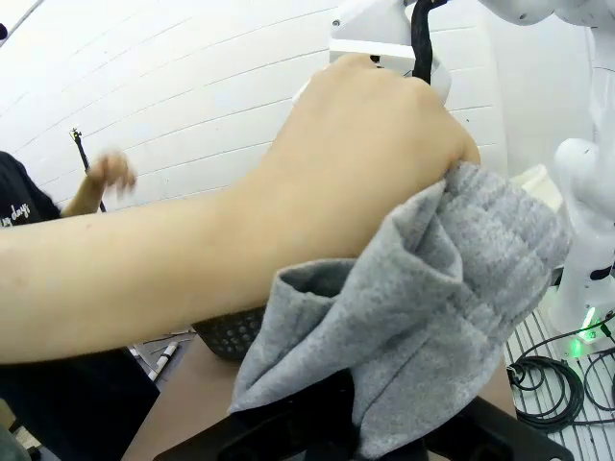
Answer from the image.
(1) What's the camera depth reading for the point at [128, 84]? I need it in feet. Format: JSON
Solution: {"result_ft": 5.5}
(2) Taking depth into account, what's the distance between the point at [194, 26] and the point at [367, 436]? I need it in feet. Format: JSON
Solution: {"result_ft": 6.2}
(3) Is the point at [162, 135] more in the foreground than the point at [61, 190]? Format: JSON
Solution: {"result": true}
